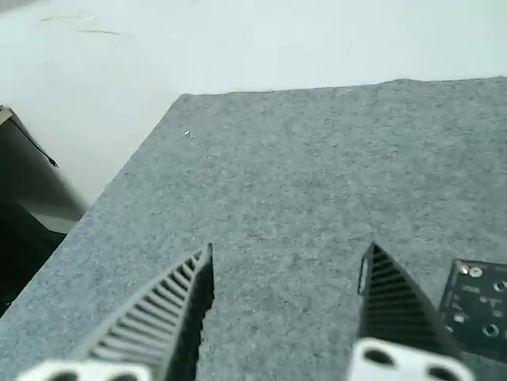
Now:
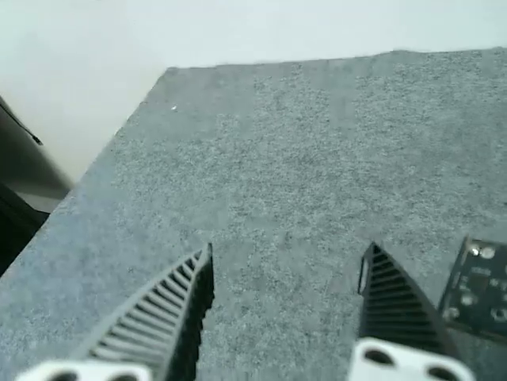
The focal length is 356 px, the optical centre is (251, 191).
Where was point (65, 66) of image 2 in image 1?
[83, 92]
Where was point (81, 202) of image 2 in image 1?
[97, 223]
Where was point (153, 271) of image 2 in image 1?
hidden
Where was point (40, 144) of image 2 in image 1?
[55, 166]
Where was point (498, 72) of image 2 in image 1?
[500, 100]
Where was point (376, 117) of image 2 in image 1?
[382, 142]
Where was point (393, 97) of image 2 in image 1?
[398, 123]
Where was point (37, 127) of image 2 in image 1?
[53, 150]
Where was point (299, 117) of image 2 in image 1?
[307, 142]
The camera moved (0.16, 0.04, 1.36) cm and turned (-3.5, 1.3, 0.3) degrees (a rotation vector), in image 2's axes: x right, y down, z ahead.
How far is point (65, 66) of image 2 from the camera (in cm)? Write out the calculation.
In image 1: (83, 92)
Lens distortion: small
With the camera's turn undone = (83, 92) rotated by (3.5, -1.3, -0.3) degrees = (69, 68)
Parallax in x = 69 - 65 = 4 px, too small to triangulate
Estimated depth ≈ 70.0 cm
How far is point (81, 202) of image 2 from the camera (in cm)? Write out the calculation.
In image 1: (97, 223)
Lens distortion: small
With the camera's turn undone = (97, 223) rotated by (3.5, -1.3, -0.3) degrees = (88, 202)
Parallax in x = 88 - 81 = 7 px, too small to triangulate
Estimated depth ≈ 44.0 cm
